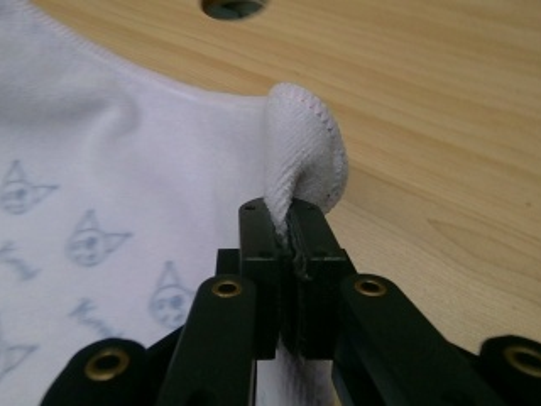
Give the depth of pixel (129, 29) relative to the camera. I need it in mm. Maybe 249 mm.
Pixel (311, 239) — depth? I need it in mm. Its depth is about 85 mm.
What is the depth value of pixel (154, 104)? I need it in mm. About 200 mm.
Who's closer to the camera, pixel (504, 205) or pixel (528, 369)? Pixel (528, 369).
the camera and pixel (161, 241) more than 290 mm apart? No.
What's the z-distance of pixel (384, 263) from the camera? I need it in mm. Close to 167 mm.
